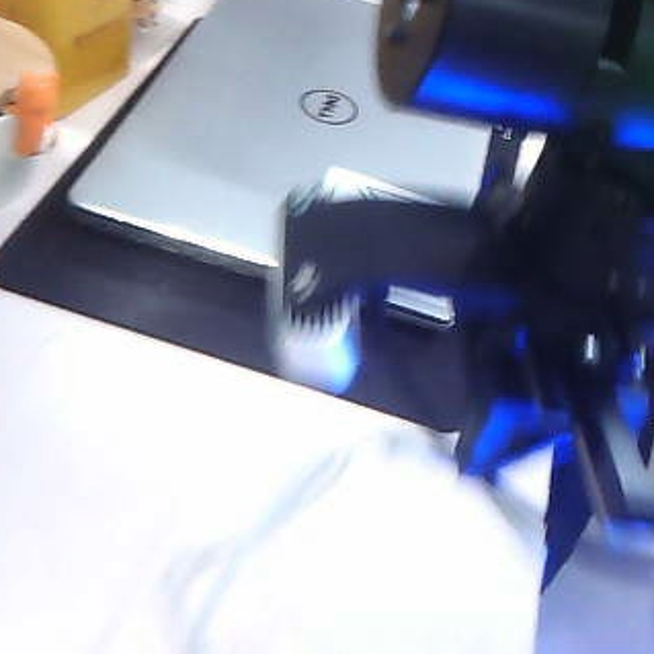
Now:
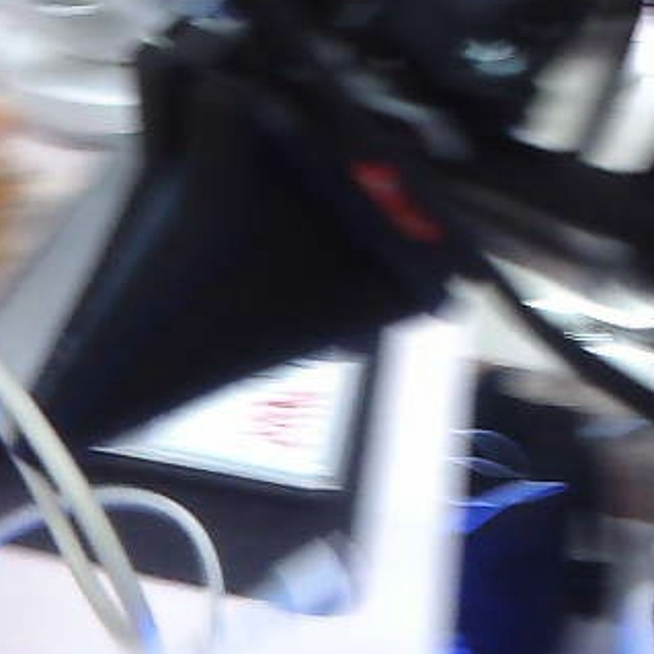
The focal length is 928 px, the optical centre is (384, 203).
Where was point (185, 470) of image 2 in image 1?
hidden
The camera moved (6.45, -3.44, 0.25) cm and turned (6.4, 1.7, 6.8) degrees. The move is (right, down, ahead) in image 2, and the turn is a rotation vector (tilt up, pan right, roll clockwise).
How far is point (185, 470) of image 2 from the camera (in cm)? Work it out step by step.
In image 1: hidden, so can't triangulate
Estimated depth ≈ 50.9 cm
